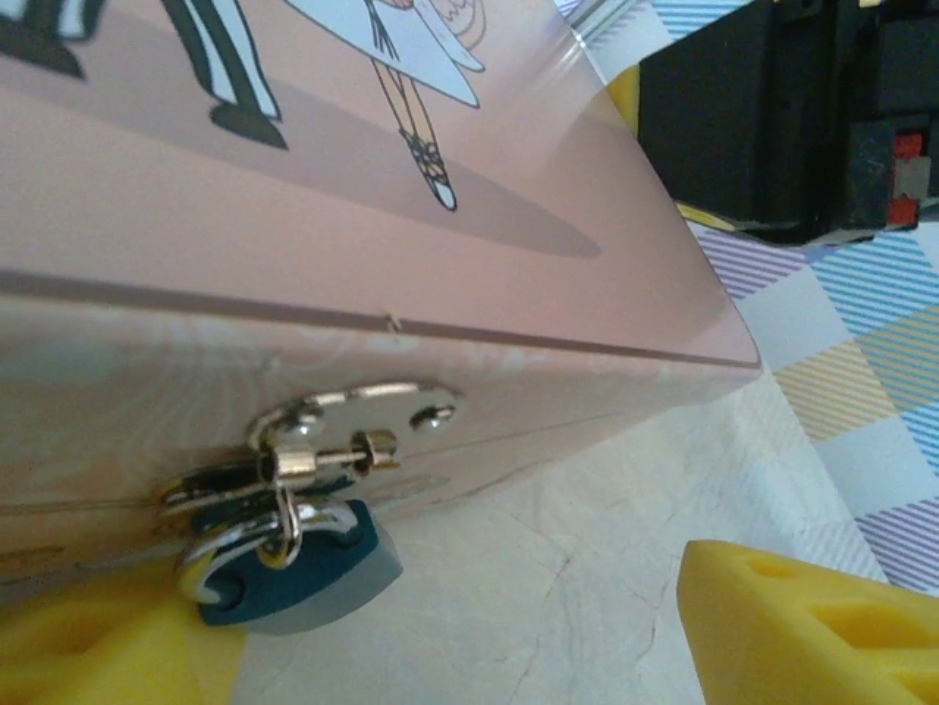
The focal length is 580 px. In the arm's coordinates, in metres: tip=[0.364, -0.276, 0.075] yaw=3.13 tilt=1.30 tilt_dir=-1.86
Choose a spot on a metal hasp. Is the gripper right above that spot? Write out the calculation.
Metal hasp: pixel (279, 547)
Spot straight below the gripper: (286, 641)
Gap right in the image ~ -0.033 m
Gap up in the image ~ -0.006 m, ignoring height (the point only appears above the landing spot because of the viewpoint)
Image right, in the arm's axes = (cos(yaw), sin(yaw)) = (cos(3.13), sin(3.13)) = (-1.000, 0.012)
Image up, in the arm's axes = (-sin(yaw), cos(yaw)) = (-0.012, -1.000)
Move = gap right * image right + gap up * image up = -0.033 * (-1.000, 0.012) + (-0.006) * (-0.012, -1.000) = (0.033, 0.006) m
Goal = tip + move = (0.364, -0.276) + (0.033, 0.006) = (0.397, -0.270) m
Length of the move = sqrt(0.033**2 + 0.006**2) = 0.034 m
Lined up (within 0.02 m)? 0.034 >= 0.02, so no
